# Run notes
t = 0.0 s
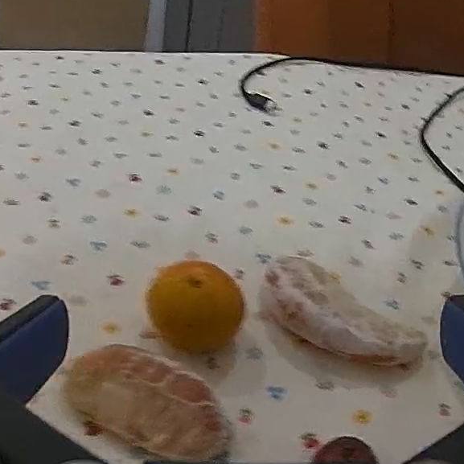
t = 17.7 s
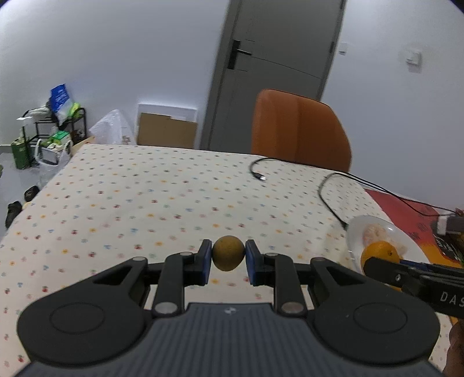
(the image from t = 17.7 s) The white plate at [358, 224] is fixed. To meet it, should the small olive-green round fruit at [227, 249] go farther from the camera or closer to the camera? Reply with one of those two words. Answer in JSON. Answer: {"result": "farther"}
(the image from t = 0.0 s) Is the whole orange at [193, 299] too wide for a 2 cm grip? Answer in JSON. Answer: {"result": true}
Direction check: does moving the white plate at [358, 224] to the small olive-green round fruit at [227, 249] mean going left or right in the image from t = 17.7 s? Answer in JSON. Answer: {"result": "left"}
